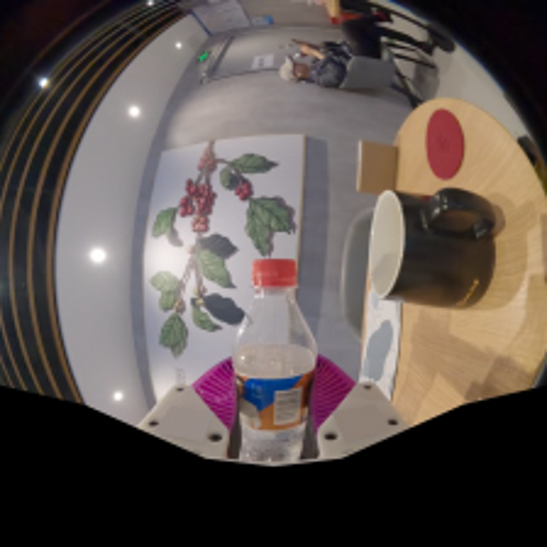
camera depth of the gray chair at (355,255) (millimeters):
1082
